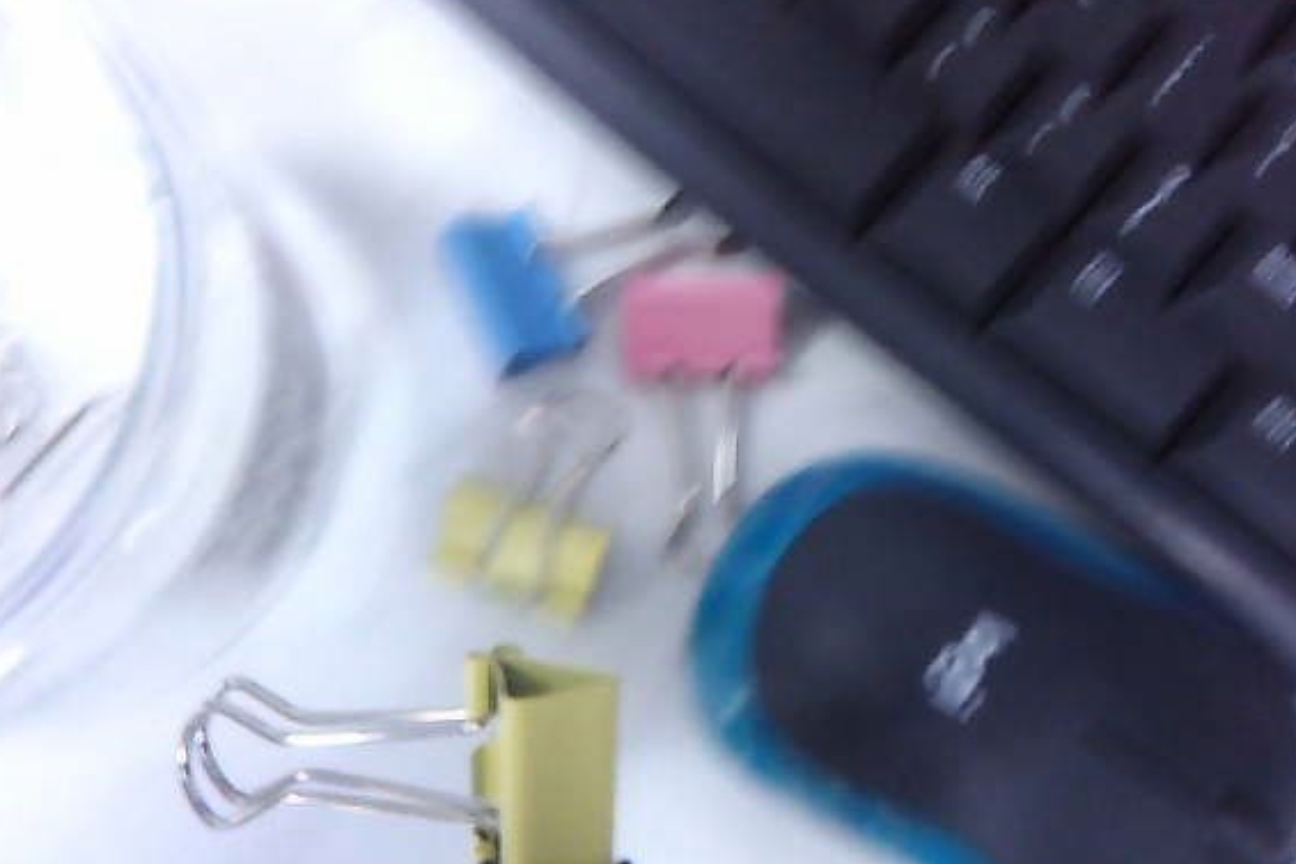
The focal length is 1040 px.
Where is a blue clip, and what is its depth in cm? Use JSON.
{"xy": [496, 253], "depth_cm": 17.0}
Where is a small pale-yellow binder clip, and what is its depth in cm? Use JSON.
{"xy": [512, 537], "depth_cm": 16.3}
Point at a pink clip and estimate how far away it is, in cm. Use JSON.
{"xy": [700, 326], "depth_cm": 17.1}
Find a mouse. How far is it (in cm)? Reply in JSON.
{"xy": [955, 670], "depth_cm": 13.4}
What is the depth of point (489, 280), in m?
0.17
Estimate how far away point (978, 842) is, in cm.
13.6
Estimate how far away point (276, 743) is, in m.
0.16
